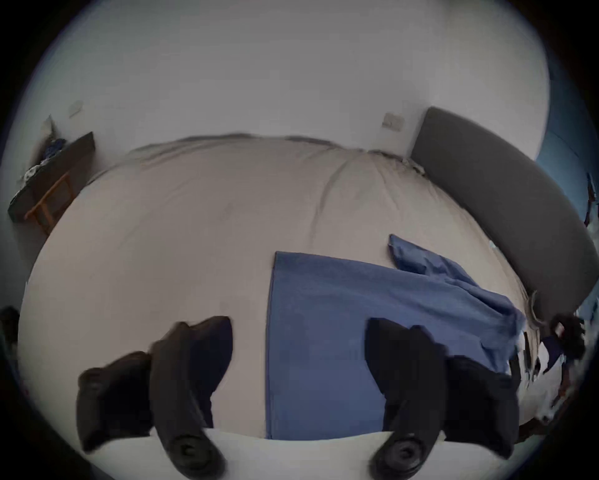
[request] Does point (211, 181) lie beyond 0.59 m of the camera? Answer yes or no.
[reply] No
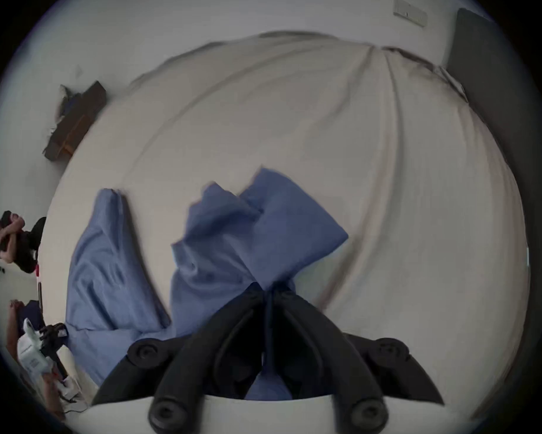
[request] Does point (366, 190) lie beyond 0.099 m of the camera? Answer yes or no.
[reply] Yes
